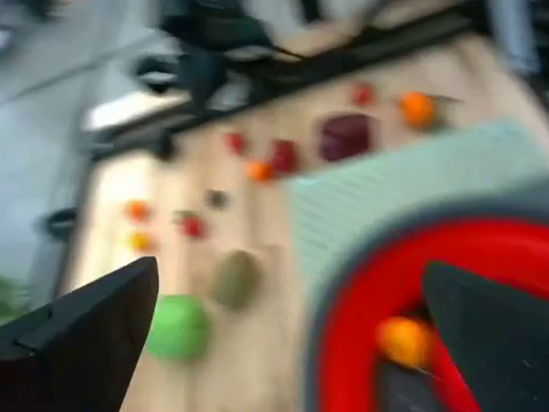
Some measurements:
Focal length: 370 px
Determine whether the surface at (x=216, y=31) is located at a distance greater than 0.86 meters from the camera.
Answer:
No.
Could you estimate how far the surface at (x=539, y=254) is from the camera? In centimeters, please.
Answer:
21.8 centimeters.
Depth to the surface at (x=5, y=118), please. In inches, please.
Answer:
114.5 inches.
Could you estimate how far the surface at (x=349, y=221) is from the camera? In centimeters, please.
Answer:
33.1 centimeters.
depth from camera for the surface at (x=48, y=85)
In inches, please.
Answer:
117.2 inches.
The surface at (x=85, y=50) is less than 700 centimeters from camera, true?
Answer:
Yes.
